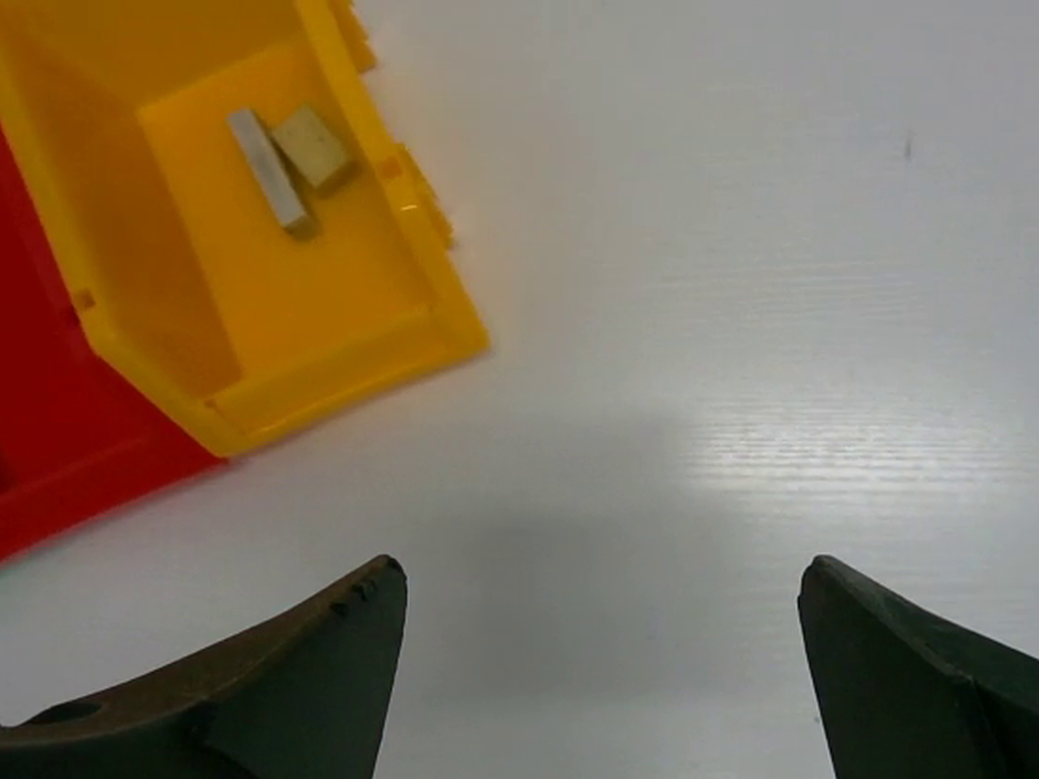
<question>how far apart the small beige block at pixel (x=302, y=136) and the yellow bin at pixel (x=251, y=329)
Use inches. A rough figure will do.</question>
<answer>3</answer>
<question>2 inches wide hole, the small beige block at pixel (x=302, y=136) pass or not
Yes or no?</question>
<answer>Yes</answer>
